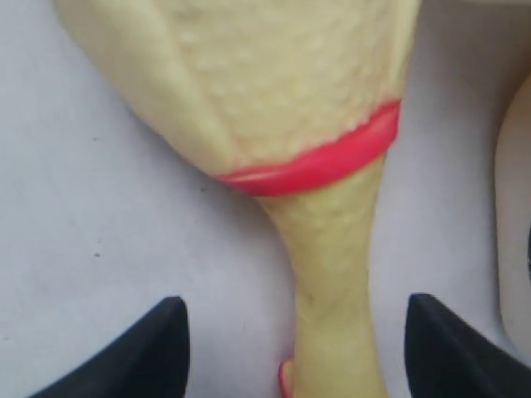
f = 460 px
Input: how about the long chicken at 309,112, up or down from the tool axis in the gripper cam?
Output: up
